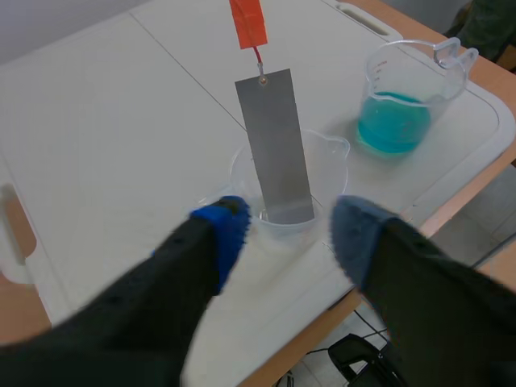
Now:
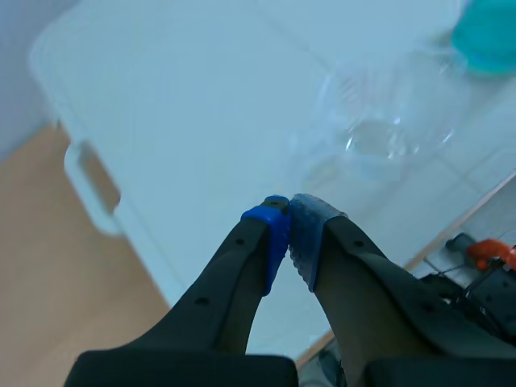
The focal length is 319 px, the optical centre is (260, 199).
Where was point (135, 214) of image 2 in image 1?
[49, 264]
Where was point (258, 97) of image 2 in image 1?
[189, 159]
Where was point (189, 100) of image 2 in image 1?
[124, 155]
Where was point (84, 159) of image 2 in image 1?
[4, 203]
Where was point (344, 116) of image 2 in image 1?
hidden
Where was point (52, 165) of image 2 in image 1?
out of view
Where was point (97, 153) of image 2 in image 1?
[20, 199]
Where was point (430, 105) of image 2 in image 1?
[339, 179]
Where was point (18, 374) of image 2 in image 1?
out of view
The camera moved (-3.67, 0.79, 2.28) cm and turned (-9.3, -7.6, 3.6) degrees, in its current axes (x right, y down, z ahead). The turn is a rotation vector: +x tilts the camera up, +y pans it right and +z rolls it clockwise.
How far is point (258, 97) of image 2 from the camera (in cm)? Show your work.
In image 1: (189, 159)
Lens distortion: small
Corrected for the turn = (189, 159) rotated by (9.3, 7.6, -3.6) degrees = (227, 110)
Shift in x = 227 - 258 = -31 px
Pixels from centre = 227 - 260 = -33 px
Depth = (focal length * move right - pixels from centre * move ahead) / shift = (319 * (-3.67) - (-33) * 2.28) / (-31) = (-1170.73 - (-75.24)) / (-31) = -1095.49 / (-31) = 35.3 cm
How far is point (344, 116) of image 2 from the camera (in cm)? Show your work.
In image 1: hidden, so can't triangulate
Depth by eye ~ 31.8 cm
